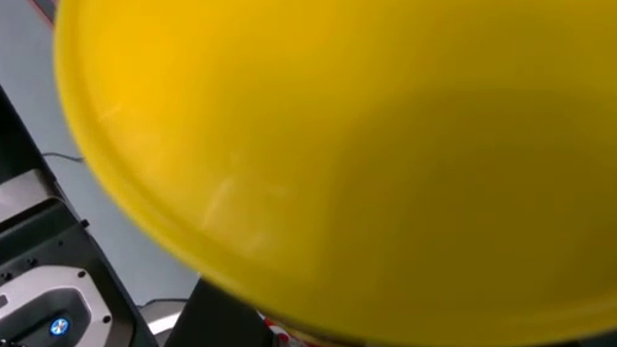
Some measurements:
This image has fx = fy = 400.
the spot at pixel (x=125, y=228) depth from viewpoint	1.28 metres
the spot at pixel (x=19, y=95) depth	1.59 metres
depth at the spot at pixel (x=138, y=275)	1.19 metres
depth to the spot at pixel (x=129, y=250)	1.23 metres
